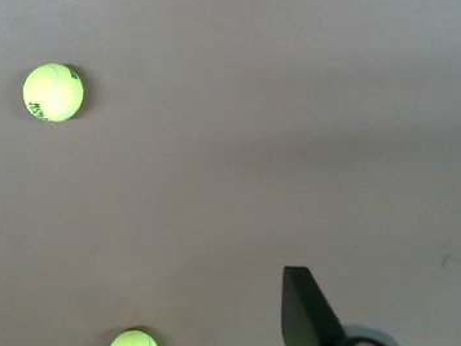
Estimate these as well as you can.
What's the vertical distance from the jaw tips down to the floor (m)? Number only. 0.46
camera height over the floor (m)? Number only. 0.62
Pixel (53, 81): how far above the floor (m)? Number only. 0.06
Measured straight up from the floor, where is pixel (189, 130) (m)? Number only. 0.00
